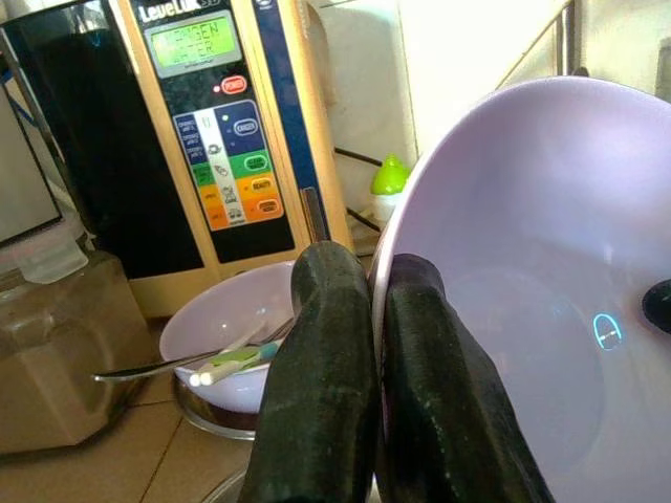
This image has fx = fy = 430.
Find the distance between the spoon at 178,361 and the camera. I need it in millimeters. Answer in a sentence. The depth of the spoon at 178,361 is 259 mm.
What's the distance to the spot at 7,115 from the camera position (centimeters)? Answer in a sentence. The range from the camera to the spot at 7,115 is 27.8 cm.
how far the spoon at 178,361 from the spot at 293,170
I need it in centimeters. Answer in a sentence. In the real scene, the spoon at 178,361 and the spot at 293,170 are separated by 17.6 cm, point to point.
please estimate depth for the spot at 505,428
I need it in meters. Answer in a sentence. The range from the camera to the spot at 505,428 is 0.057 m.
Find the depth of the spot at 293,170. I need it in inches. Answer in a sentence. The spot at 293,170 is at a depth of 14.0 in.
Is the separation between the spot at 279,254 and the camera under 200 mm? No.
